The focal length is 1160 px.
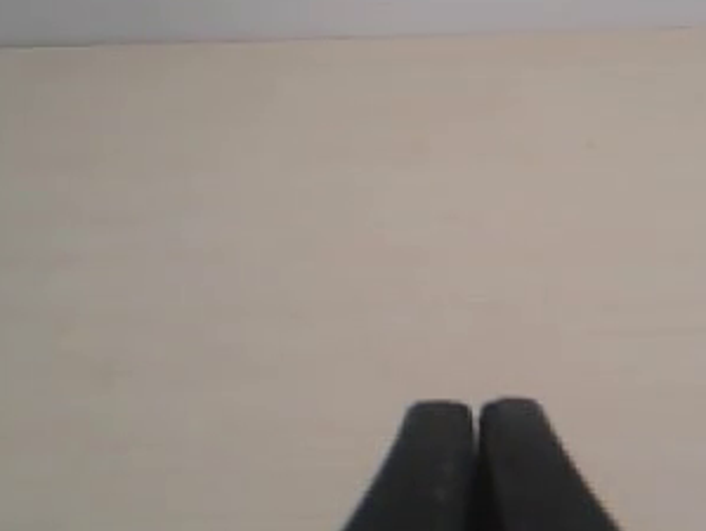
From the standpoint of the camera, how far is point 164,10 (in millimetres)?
697

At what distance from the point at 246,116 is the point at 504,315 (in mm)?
216

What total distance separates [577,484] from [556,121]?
506mm

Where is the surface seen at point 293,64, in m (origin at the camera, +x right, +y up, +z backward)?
(-0.034, 0.115, -0.663)

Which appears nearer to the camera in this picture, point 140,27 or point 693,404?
point 693,404

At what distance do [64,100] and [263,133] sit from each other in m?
0.119

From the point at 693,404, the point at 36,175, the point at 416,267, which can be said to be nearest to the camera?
the point at 693,404

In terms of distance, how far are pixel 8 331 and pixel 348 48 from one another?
28.9 centimetres

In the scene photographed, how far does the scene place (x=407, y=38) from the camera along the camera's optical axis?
0.686 m

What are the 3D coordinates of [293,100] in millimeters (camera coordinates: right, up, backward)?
(-32, 89, -626)

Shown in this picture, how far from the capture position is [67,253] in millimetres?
515

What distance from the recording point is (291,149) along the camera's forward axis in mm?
581

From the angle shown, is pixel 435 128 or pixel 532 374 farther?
pixel 435 128

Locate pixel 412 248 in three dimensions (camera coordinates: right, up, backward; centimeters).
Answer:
(2.5, 0.7, -50.2)

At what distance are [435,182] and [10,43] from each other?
1.015ft

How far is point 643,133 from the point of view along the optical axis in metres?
0.574

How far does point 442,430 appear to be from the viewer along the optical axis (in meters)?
0.108

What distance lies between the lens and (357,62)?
0.661 meters

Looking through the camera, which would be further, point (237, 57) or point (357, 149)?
point (237, 57)

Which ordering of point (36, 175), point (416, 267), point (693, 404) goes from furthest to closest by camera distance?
point (36, 175) > point (416, 267) > point (693, 404)

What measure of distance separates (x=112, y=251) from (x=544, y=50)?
286mm

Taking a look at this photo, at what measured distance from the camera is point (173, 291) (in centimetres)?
48.7

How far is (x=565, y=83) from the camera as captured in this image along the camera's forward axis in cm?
62.4
